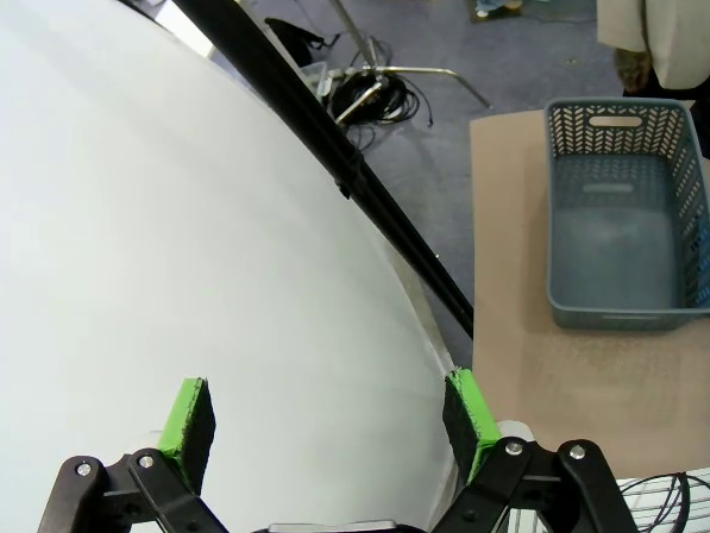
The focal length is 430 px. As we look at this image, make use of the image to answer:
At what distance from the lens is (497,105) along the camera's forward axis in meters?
1.749

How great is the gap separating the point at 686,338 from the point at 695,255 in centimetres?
11.5

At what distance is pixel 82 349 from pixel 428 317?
1.334m

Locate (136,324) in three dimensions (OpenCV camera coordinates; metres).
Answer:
(-0.214, 0.057, 0.383)

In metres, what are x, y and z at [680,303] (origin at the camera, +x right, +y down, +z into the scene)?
(0.455, 0.054, 0.479)

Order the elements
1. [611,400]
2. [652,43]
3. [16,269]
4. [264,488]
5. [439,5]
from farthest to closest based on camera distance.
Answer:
[439,5] → [652,43] → [611,400] → [264,488] → [16,269]

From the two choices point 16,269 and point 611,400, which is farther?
point 611,400

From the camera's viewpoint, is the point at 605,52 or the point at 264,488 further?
the point at 605,52

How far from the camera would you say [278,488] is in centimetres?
46.1

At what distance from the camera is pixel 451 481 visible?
120.4 centimetres

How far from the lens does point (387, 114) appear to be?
6.528 feet

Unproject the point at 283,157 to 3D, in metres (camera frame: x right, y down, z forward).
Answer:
(-0.197, -0.300, 1.155)

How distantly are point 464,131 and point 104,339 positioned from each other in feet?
5.675

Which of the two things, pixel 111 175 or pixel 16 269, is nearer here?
pixel 16 269

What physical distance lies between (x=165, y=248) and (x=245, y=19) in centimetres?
28.7

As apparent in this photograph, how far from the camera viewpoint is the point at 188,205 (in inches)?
22.61

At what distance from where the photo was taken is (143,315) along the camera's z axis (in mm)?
396

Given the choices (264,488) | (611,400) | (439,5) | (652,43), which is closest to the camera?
(264,488)

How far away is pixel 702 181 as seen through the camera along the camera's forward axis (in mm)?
411

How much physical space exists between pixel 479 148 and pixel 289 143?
78.4 cm

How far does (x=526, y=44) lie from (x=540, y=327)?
1.800 metres

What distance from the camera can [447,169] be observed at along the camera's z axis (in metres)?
1.748

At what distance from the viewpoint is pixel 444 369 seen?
4.722ft
